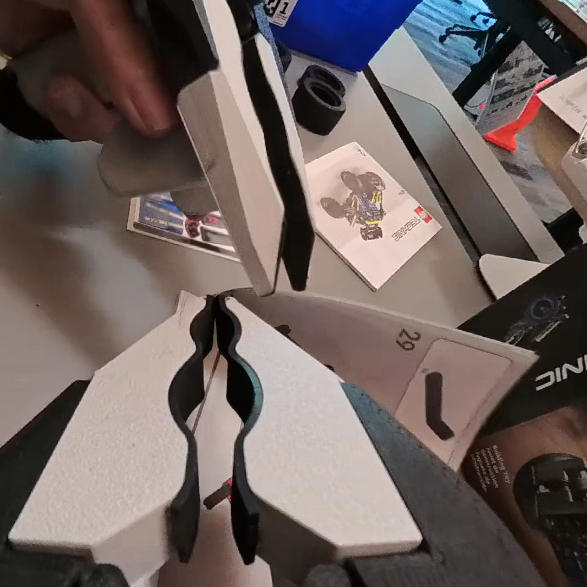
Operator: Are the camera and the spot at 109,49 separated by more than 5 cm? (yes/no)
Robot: Yes
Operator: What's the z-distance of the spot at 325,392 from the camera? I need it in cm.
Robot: It's about 9.3 cm away.
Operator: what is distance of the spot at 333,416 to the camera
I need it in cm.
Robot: Roughly 8.6 cm.
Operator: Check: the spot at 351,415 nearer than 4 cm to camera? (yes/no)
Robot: No
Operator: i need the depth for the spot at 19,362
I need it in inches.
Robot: Depth: 5.9 in.
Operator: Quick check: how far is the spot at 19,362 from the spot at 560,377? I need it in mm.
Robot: Somewhere around 235 mm.
